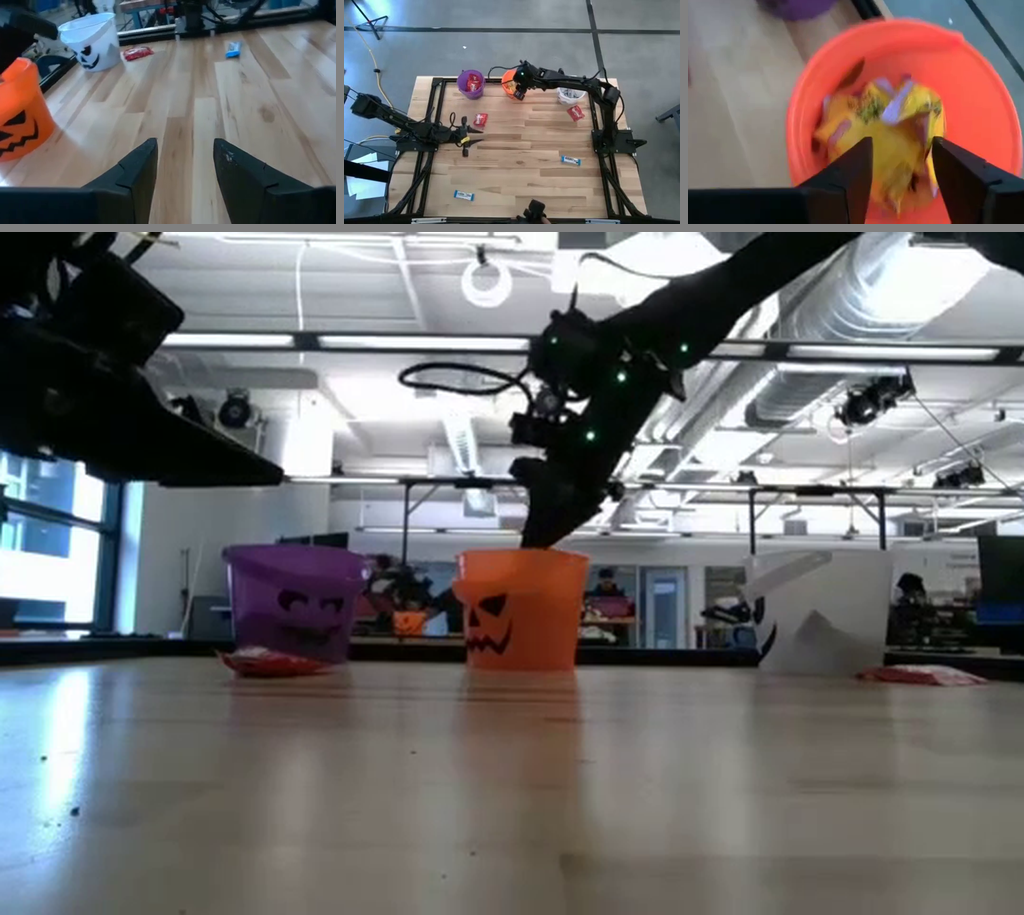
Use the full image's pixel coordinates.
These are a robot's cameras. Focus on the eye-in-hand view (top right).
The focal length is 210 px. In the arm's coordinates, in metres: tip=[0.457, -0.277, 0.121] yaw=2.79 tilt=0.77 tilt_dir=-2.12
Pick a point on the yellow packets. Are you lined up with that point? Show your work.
Yellow packets: pixel (888, 132)
Going straight down, the gripper lands at: (895, 153)
Gap right in the picture ≈ -0.005 m
Gap up in the picture ≈ 0.013 m
Picture right, in the arm's axes = (cos(yaw), sin(yaw)) = (cos(2.79), sin(2.79)) = (-0.939, 0.344)
Picture up, in the arm's axes = (-sin(yaw), cos(yaw)) = (-0.344, -0.939)
Move = gap right * picture right + gap up * picture up = -0.005 * (-0.939, 0.344) + 0.013 * (-0.344, -0.939) = (0.000, -0.014) m
New position = tip + move = (0.457, -0.277) + (0.000, -0.014) = (0.457, -0.291) m
Distance to move = sqrt(0.000^2 + (-0.014)^2) = 0.014 m
Lined up (within 0.02 m)? 0.014 < 0.02, so yes
